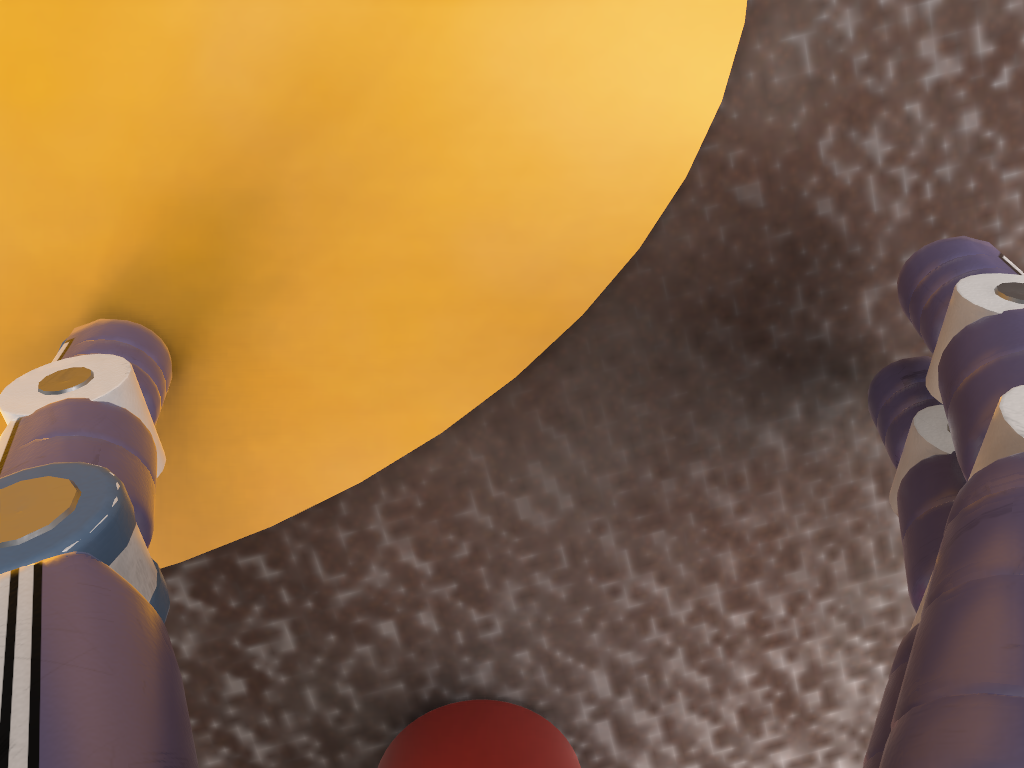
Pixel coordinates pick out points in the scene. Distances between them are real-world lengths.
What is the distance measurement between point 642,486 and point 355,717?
0.083 metres

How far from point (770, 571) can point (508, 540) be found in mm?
59

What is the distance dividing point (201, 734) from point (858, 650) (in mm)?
150

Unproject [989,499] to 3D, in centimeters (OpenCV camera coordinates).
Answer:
(4.4, 1.1, 6.3)

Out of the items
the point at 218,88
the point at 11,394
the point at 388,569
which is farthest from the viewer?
the point at 388,569

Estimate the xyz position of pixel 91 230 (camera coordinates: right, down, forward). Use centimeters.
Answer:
(-7.8, -2.9, 12.9)

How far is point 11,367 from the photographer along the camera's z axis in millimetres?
133

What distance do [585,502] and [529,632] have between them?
3.2 centimetres

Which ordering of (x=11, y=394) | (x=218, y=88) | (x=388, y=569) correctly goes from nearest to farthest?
1. (x=11, y=394)
2. (x=218, y=88)
3. (x=388, y=569)

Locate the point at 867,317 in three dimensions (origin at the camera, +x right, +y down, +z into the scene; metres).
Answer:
(0.073, -0.014, 0.143)

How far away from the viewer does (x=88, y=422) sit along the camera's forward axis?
0.096 m

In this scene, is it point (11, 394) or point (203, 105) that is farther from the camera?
point (203, 105)

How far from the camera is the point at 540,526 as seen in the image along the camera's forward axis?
5.84 inches

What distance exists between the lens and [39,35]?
0.122 m

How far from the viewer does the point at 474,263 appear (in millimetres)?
134

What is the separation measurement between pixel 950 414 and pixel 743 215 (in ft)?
0.207

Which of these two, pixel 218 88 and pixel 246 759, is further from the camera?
pixel 246 759

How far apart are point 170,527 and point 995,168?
0.594 ft

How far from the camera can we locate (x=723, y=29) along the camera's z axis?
12.7 centimetres

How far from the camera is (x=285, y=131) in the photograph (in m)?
0.127

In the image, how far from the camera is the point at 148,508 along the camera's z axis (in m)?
0.094

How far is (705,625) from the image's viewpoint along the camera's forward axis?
0.155m
